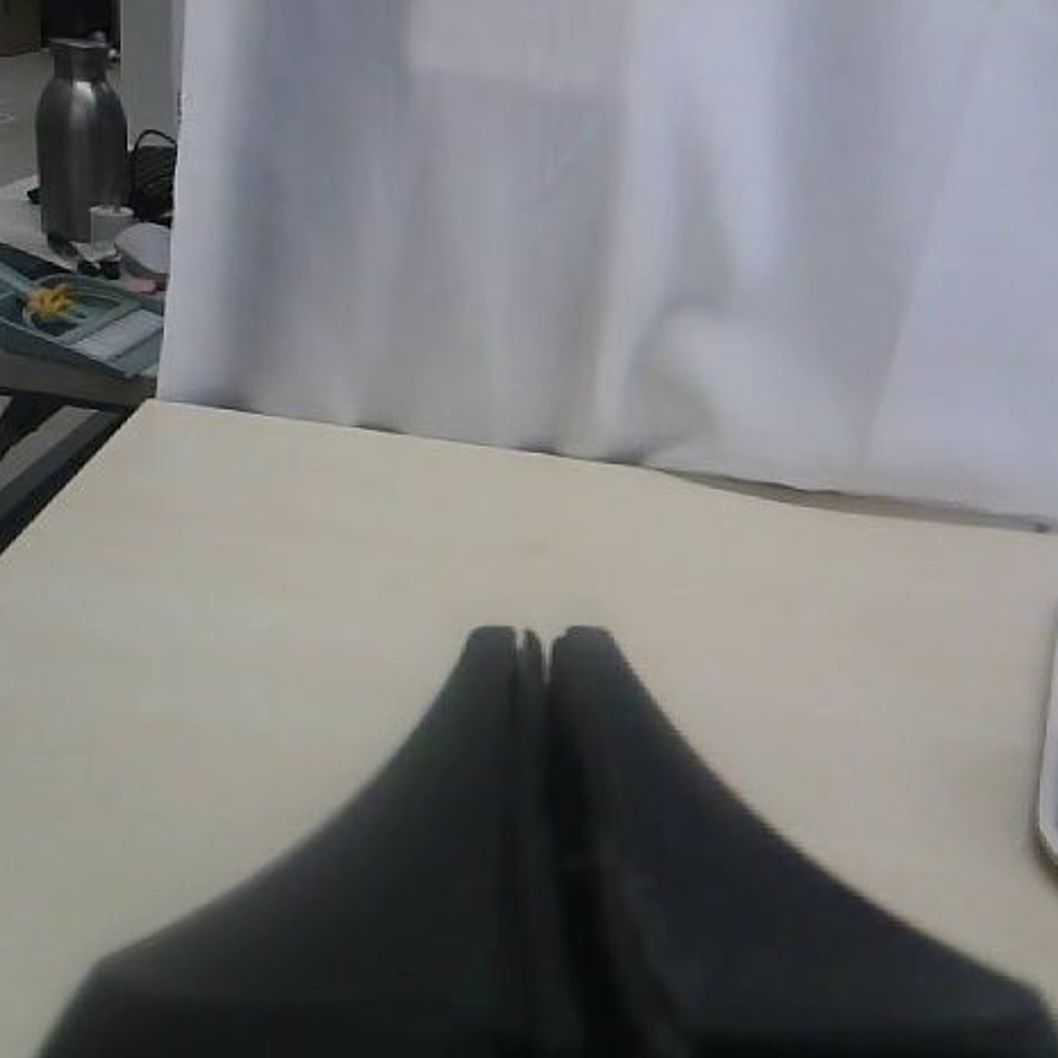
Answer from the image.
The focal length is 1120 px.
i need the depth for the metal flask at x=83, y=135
~97.7 cm.
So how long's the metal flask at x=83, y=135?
~17.2 cm.
